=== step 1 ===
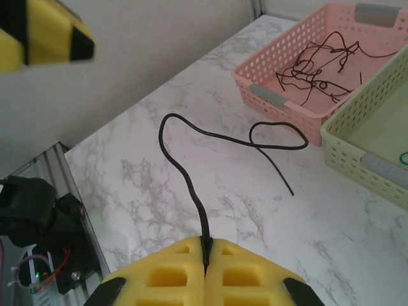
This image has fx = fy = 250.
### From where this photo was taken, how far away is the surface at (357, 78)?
The camera is separated from the surface at (357, 78) by 48.1 cm.

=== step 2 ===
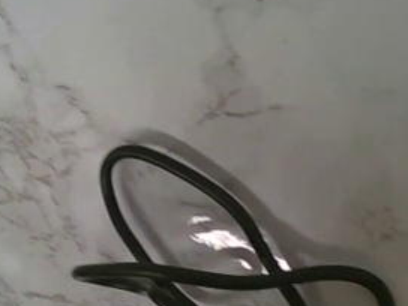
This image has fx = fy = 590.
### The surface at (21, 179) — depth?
From where the picture was taken, the surface at (21, 179) is about 14.6 cm away.

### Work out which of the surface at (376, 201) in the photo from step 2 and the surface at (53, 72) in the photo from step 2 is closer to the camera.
Comparing the surface at (376, 201) in the photo from step 2 and the surface at (53, 72) in the photo from step 2, the smaller distance from the camera belongs to the surface at (376, 201) in the photo from step 2.

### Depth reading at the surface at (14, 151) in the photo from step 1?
The distance between the lens and the surface at (14, 151) in the photo from step 1 is 62.8 cm.

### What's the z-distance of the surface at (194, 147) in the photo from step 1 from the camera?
The range from the camera to the surface at (194, 147) in the photo from step 1 is 50.9 cm.

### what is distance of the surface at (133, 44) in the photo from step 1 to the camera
In camera coordinates, the surface at (133, 44) in the photo from step 1 has a depth of 65.5 cm.

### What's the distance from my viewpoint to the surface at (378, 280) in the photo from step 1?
Measured from the camera, the surface at (378, 280) in the photo from step 1 is 28.7 cm away.

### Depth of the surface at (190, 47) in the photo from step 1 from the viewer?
The distance from the camera to the surface at (190, 47) in the photo from step 1 is 75.6 cm.

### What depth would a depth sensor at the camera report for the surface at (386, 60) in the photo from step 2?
Relative to the camera, the surface at (386, 60) in the photo from step 2 sits at a depth of 10.0 cm.

